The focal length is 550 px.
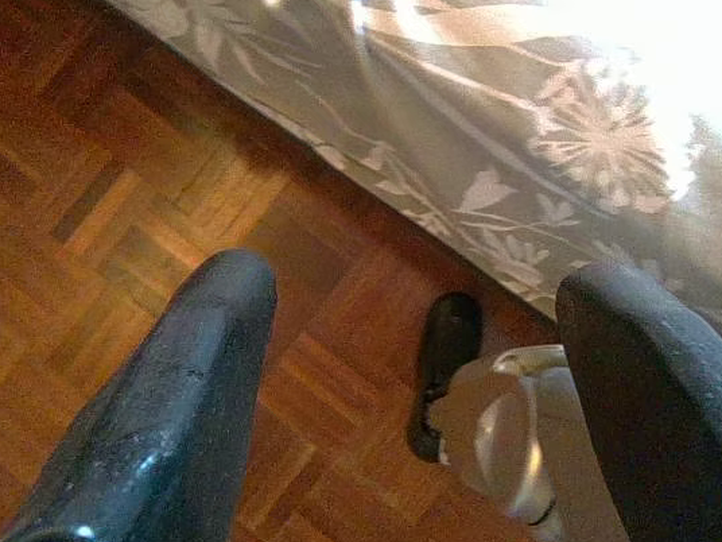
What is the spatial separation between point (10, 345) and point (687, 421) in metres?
0.791

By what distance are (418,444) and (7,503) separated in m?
0.506

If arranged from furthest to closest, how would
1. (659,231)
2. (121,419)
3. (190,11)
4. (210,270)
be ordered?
(190,11) → (659,231) → (210,270) → (121,419)

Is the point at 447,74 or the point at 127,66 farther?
the point at 127,66

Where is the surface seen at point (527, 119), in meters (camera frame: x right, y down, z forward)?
(0.085, -0.078, 0.274)

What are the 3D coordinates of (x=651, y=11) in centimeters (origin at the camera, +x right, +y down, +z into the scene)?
(13.7, -12.3, 24.8)

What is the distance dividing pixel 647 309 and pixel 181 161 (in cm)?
69.2

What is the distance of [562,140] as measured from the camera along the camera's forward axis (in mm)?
273

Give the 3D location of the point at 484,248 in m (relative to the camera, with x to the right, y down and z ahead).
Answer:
(0.094, -0.017, 0.416)

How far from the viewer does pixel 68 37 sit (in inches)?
27.84

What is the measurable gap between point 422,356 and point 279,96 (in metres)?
0.382

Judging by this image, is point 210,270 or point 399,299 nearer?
point 210,270

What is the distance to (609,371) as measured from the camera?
8.4 cm

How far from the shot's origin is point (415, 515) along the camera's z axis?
26.40 inches

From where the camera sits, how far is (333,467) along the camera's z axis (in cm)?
67.8

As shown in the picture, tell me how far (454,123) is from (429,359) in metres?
0.416

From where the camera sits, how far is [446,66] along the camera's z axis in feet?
0.908

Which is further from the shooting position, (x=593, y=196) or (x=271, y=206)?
(x=271, y=206)

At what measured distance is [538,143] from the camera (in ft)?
0.918

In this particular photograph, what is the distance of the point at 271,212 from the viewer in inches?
27.14

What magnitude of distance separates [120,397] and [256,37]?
0.326 metres

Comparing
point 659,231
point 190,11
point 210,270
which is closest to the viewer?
point 210,270

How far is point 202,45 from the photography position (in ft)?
1.394
